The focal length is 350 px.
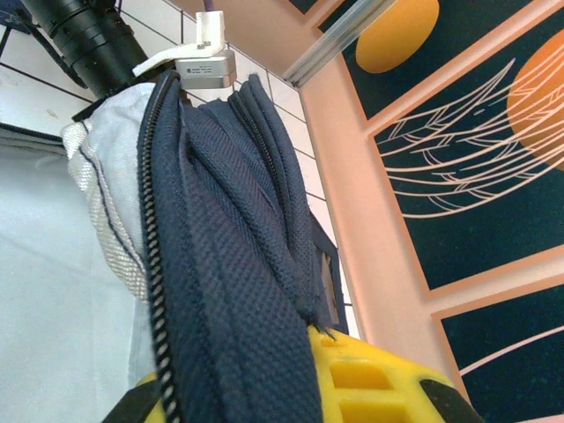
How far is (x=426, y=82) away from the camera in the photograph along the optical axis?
0.615 m

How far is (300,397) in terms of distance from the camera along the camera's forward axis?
0.189ft

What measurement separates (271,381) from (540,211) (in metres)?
0.518

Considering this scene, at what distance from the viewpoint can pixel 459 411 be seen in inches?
2.10

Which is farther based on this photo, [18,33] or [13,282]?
[18,33]

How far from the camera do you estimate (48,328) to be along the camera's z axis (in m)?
0.264

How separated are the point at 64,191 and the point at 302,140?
1.551 ft

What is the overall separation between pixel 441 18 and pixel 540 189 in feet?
1.216

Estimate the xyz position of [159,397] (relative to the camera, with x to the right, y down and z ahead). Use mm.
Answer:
(-20, 30, 57)

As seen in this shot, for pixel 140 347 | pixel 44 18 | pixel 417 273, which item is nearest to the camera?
pixel 44 18

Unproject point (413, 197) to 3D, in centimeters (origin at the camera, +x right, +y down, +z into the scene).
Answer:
(21.9, -2.9, 57.6)

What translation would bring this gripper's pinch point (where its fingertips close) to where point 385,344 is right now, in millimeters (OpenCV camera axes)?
(162, 169, 454)

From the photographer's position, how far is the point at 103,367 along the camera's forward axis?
27.7 cm

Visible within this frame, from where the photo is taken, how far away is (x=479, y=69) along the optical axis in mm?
551

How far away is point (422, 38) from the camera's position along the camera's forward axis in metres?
0.643

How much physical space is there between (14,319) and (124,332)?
0.081 meters

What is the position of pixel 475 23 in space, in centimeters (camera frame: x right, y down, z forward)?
(32.4, -32.0, 57.5)

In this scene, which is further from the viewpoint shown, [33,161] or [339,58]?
[339,58]

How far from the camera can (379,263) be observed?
0.590m

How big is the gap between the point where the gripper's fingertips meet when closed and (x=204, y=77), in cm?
24.2

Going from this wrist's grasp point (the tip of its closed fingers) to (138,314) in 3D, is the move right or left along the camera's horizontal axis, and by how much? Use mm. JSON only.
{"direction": "left", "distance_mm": 132}

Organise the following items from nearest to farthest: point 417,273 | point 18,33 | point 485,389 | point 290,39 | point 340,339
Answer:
1. point 340,339
2. point 18,33
3. point 485,389
4. point 417,273
5. point 290,39

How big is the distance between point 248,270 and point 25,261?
28.9cm

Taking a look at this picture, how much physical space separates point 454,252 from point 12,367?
520 mm

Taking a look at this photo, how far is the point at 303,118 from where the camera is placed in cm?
75.1

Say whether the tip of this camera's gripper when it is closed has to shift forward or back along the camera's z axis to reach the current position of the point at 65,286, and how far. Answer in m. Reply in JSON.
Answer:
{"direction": "forward", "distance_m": 0.192}

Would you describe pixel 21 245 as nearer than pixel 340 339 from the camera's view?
No
